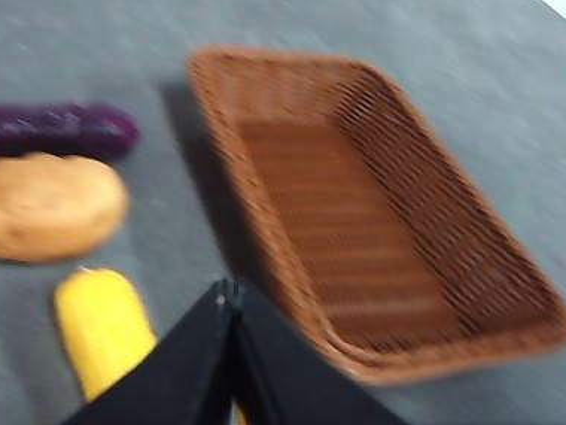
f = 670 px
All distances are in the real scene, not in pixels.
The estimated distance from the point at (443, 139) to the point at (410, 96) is 0.068 m.
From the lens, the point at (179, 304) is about 0.416 m away.
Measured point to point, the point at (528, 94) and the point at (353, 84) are 0.329 m apart.
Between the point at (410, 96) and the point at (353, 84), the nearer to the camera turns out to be the point at (353, 84).
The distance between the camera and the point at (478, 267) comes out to 0.493 m.
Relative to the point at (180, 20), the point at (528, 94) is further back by 0.174 m.
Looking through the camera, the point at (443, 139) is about 0.682 m away.
